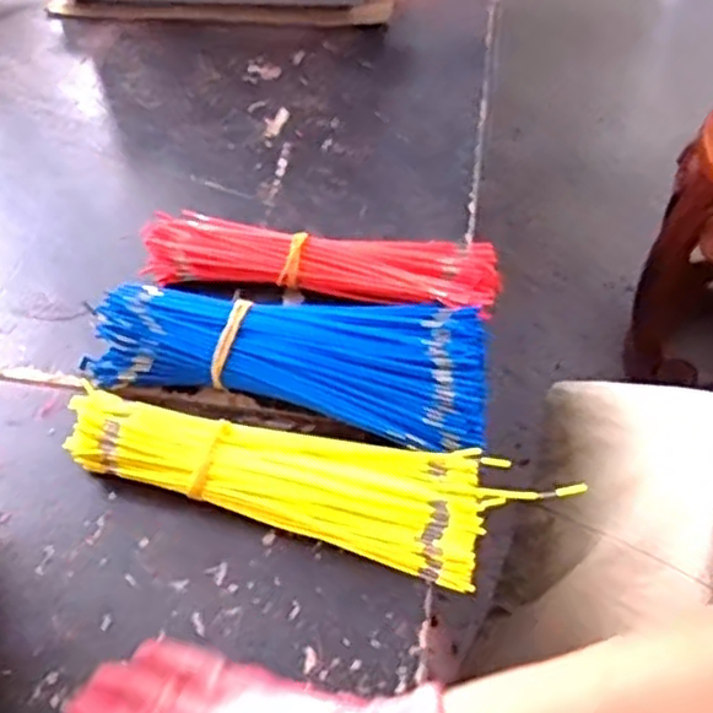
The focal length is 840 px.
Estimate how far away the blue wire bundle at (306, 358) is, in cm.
52.7
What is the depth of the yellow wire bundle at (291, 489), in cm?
47.8
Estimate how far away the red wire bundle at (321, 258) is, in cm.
58.3
